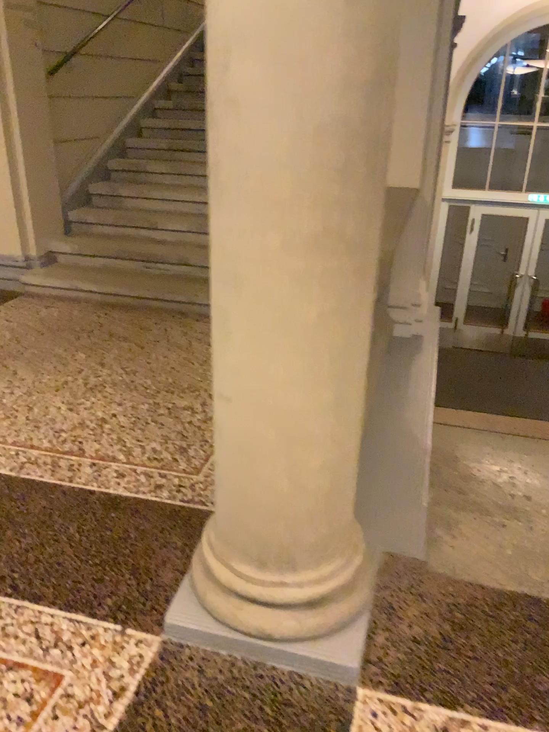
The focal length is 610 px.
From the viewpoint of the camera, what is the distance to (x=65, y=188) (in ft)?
15.1

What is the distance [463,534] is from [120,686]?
121 cm

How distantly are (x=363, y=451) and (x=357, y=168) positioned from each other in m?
1.57

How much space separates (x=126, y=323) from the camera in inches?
153

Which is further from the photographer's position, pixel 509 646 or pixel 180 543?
pixel 180 543

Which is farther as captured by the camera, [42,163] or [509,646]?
[42,163]

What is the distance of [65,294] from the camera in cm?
426

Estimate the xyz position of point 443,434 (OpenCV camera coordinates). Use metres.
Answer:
(1.30, 0.59, 4.68)

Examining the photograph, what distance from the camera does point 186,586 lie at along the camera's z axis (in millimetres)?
1755

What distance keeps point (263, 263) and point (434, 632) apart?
116cm

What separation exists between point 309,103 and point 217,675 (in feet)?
4.49

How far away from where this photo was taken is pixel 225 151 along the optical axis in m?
1.22

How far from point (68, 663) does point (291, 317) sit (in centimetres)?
109

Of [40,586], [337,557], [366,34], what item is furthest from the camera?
[40,586]

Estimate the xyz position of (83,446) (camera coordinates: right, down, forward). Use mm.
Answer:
(-794, 367, 2547)

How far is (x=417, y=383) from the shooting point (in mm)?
3127

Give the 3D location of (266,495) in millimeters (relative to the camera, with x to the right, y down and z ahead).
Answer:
(-18, 328, 1467)

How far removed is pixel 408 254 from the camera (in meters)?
3.61

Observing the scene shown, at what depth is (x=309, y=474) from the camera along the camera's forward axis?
1.43 meters

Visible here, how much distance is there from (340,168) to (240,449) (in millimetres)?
678

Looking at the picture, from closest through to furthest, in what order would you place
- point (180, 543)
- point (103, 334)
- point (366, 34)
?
point (366, 34) < point (180, 543) < point (103, 334)

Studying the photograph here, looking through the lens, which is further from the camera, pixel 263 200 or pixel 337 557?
pixel 337 557

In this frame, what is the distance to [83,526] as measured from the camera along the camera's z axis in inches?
81.6
